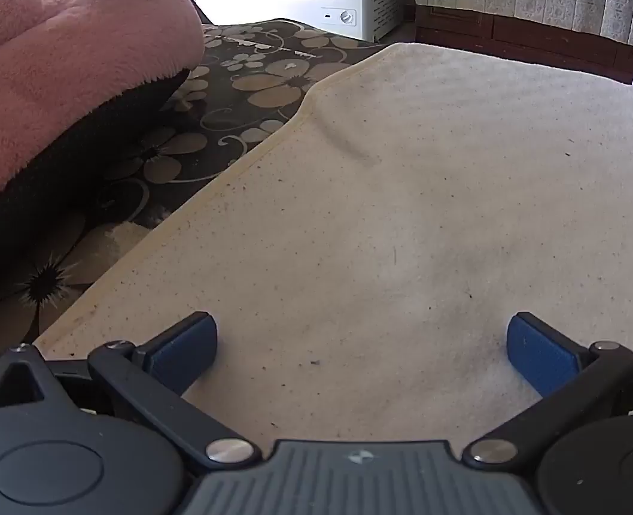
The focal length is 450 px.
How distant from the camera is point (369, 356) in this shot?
0.498 feet

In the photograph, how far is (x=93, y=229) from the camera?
217 millimetres

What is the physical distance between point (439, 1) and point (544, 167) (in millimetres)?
1636

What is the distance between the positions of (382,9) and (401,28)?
24.9 centimetres

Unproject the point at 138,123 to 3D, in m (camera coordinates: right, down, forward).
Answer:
(-0.117, -0.083, 0.265)

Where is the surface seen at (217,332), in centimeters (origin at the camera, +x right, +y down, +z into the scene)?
(-3.7, 2.8, 16.4)

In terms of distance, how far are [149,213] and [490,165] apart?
0.609 feet

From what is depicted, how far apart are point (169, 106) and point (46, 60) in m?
0.134

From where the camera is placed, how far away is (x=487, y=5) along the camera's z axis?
1.417m

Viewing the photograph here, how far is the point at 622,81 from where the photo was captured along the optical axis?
132.2 cm

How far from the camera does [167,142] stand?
275mm

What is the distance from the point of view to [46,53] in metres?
0.188

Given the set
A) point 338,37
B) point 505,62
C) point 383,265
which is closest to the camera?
point 383,265

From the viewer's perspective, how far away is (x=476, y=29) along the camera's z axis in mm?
1516

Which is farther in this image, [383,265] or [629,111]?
[629,111]

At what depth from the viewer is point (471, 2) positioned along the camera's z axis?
4.734 ft

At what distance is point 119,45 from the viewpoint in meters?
0.218

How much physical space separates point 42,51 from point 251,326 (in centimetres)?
18.2

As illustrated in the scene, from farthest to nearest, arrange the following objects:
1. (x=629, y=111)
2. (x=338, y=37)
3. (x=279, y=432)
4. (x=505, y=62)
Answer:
1. (x=338, y=37)
2. (x=505, y=62)
3. (x=629, y=111)
4. (x=279, y=432)

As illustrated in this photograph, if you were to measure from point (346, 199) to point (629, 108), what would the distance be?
25.5 centimetres

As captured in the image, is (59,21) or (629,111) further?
(629,111)

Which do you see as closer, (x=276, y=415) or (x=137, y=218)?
(x=276, y=415)

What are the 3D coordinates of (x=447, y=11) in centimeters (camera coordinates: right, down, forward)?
(50.6, -96.9, 152.0)
